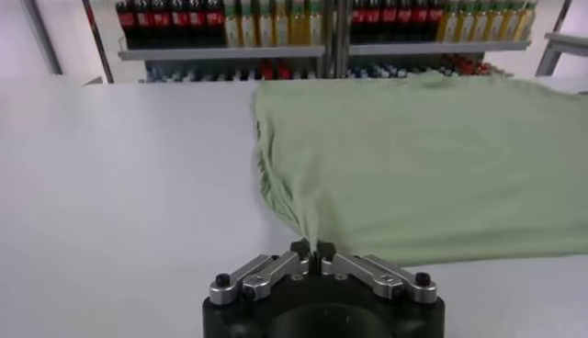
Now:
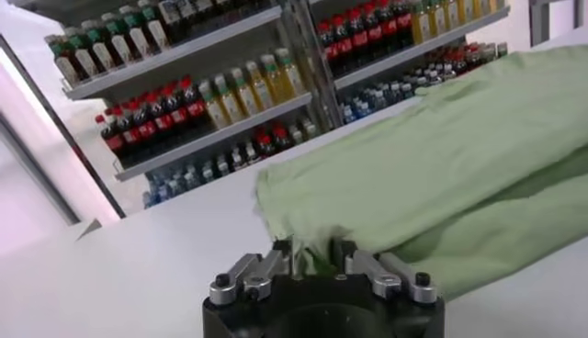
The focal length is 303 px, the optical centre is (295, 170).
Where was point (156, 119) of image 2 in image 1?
[173, 13]
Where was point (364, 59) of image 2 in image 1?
[385, 36]
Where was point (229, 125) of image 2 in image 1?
[240, 47]
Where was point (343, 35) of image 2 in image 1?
[374, 5]
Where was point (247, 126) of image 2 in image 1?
[256, 55]
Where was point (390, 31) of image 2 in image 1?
[418, 20]
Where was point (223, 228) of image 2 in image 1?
[209, 113]
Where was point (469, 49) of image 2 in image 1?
[480, 67]
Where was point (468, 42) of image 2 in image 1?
[483, 61]
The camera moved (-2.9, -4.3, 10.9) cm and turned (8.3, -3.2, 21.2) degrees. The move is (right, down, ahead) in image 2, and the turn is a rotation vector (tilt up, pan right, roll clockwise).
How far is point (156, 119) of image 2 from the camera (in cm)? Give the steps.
In image 1: (173, 13)
Lens distortion: small
Without the rotation = (173, 13) rotated by (-8.3, 3.2, -21.2) degrees = (160, 114)
Disparity in y = 114 - 119 = -5 px, too small to triangulate
Estimated depth ≈ 121.6 cm
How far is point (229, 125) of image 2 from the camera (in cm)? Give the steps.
In image 1: (240, 47)
Lens distortion: small
Without the rotation = (240, 47) rotated by (-8.3, 3.2, -21.2) degrees = (228, 119)
Disparity in y = 119 - 125 = -6 px, too small to triangulate
Estimated depth ≈ 129.0 cm
